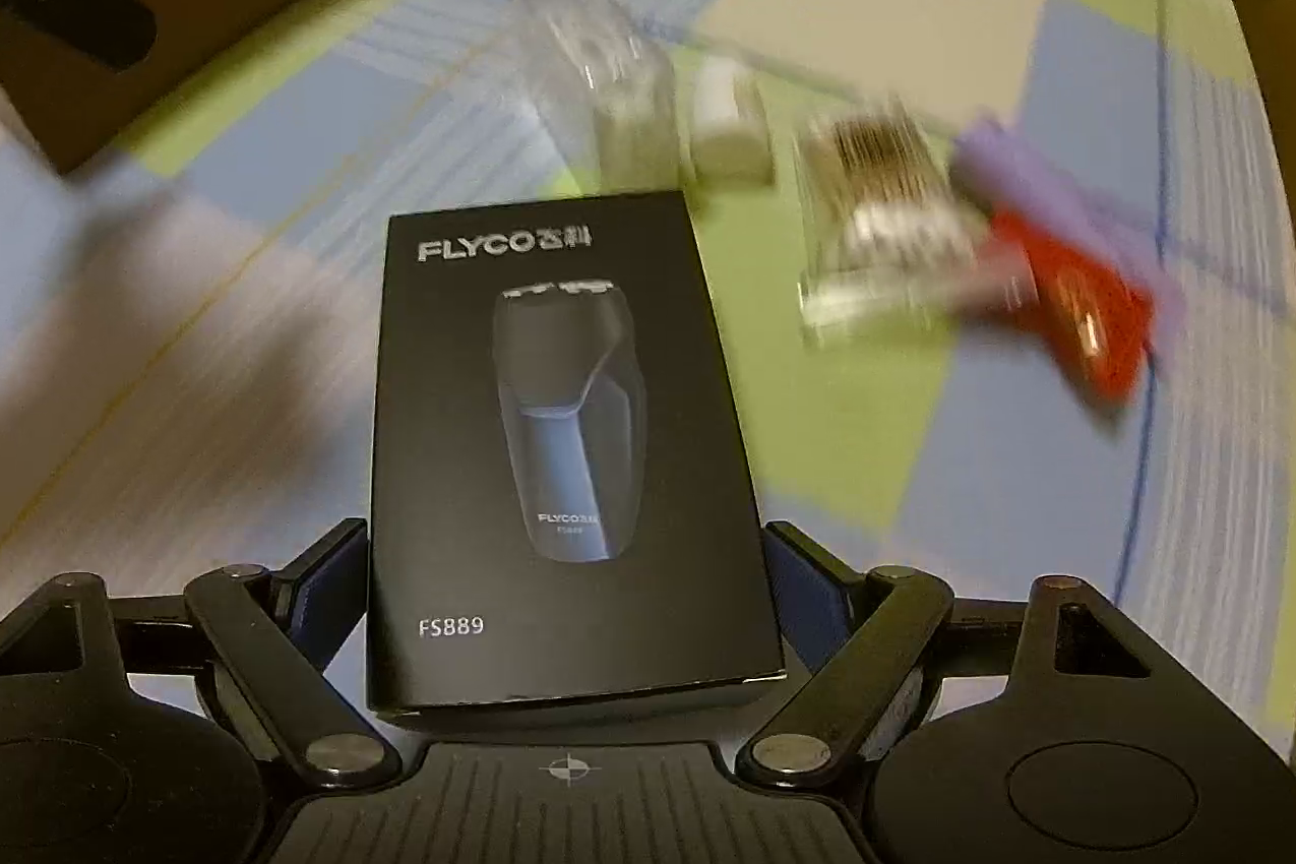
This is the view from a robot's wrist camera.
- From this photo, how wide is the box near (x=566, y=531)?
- 6.5 cm
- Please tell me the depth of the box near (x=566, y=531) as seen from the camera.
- 12.3 cm
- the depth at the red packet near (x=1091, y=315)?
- 19.0 cm
